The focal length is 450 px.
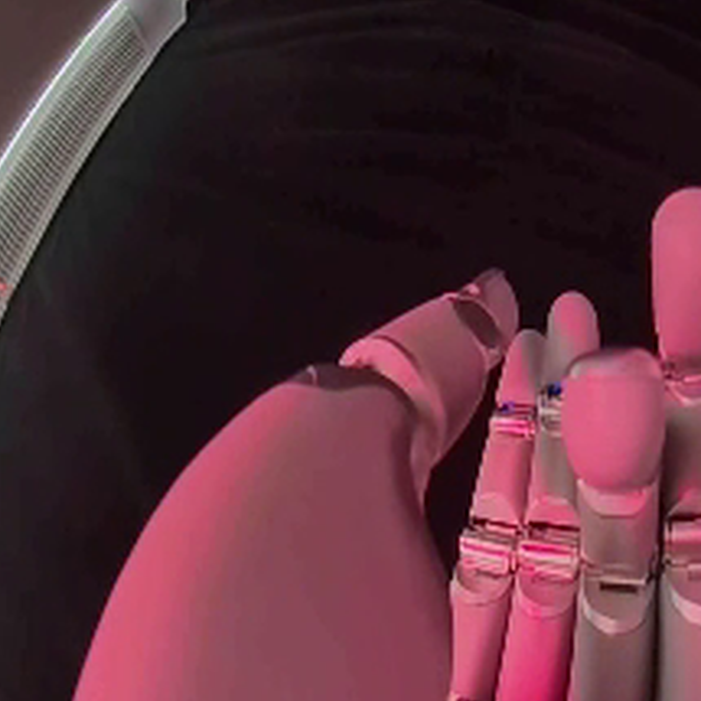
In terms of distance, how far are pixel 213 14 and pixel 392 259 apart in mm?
1170

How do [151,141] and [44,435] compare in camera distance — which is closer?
[44,435]

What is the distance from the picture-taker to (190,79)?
4.052ft

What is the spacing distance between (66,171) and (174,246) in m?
0.651

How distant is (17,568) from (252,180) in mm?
827

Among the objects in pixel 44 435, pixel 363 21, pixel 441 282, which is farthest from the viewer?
pixel 363 21

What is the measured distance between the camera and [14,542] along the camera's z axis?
79.6 cm

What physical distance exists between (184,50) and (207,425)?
112.8 centimetres

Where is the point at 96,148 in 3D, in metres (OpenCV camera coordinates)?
(-0.805, -0.534, 1.284)

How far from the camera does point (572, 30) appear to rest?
87.8 cm

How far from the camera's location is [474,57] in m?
0.910

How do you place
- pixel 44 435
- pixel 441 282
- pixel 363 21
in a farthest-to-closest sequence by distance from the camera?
pixel 363 21, pixel 44 435, pixel 441 282

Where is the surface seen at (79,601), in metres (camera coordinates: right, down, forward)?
(-0.513, 0.342, 0.692)

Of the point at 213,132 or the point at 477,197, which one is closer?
the point at 477,197

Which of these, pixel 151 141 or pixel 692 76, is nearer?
pixel 692 76

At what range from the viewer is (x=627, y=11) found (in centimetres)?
87.7

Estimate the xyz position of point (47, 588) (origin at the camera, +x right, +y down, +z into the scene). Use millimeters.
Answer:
(-616, 341, 726)

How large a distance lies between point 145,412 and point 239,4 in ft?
3.785

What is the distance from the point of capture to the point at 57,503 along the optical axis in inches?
31.20

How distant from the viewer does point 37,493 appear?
0.821 metres

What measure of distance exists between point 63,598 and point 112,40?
134.4 centimetres

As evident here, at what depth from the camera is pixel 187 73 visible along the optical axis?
1.264m

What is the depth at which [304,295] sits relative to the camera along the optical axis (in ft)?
2.539
